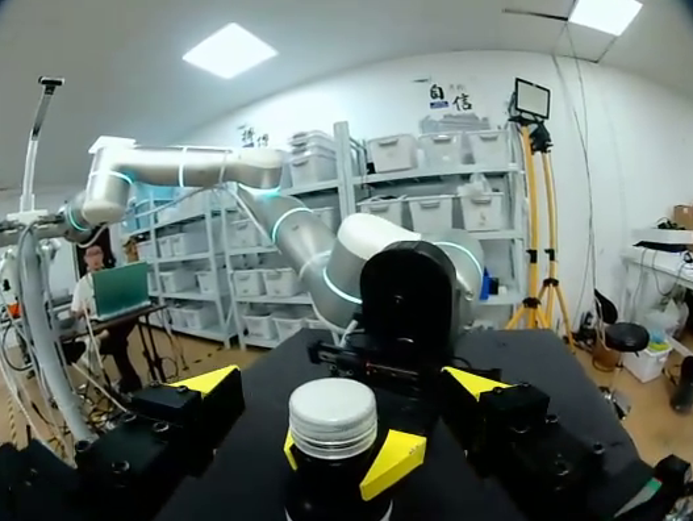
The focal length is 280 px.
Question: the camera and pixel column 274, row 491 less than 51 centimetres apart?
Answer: Yes.

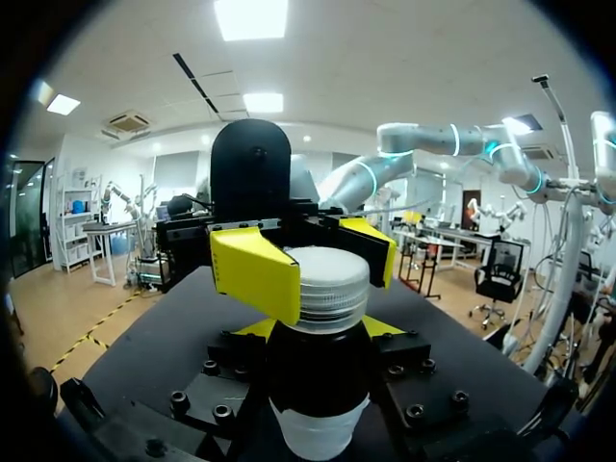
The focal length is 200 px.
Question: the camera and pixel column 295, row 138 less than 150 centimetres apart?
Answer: No.

